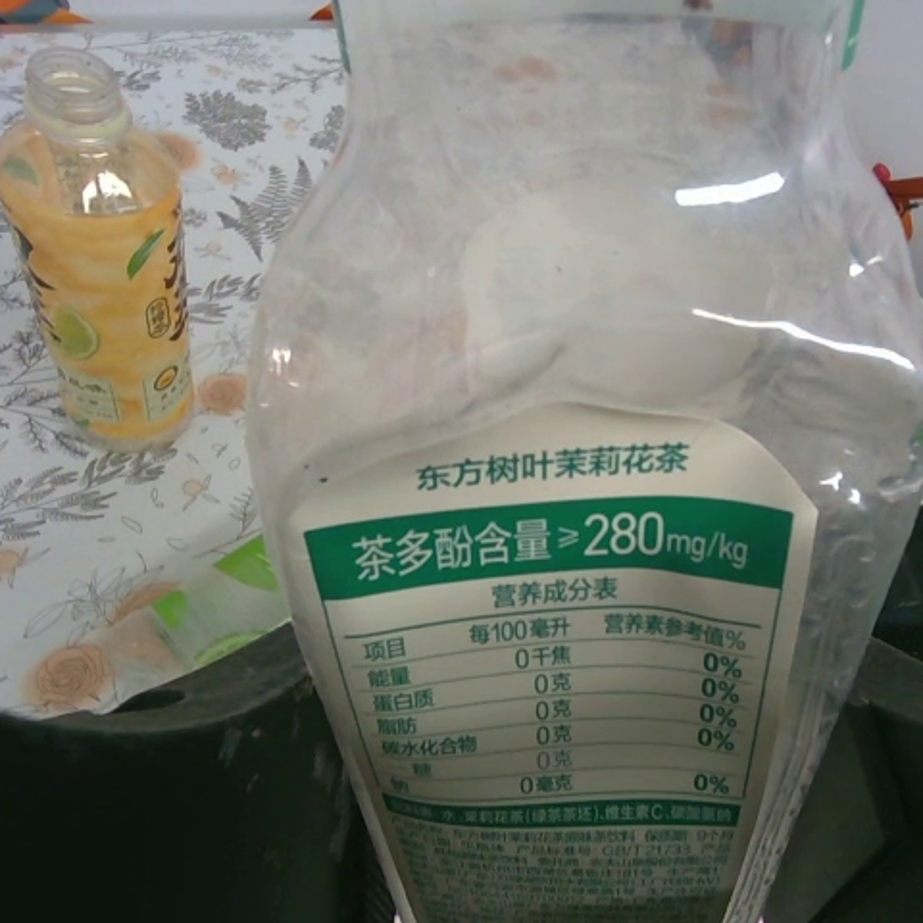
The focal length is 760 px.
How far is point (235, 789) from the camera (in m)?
0.06
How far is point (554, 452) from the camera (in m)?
0.06
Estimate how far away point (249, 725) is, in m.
0.06
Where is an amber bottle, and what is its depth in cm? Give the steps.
Position in the image: (99, 270)
Edge pixels: (26, 270), (181, 222)
Span in pixels = sqrt((181 - 26)^2 + (270 - 222)^2) = 162 px
Actual span ≈ 6.2 cm
Distance from the camera = focal length * actual span / span in pixels = 760 * 6.2 / 162 = 29.1 cm
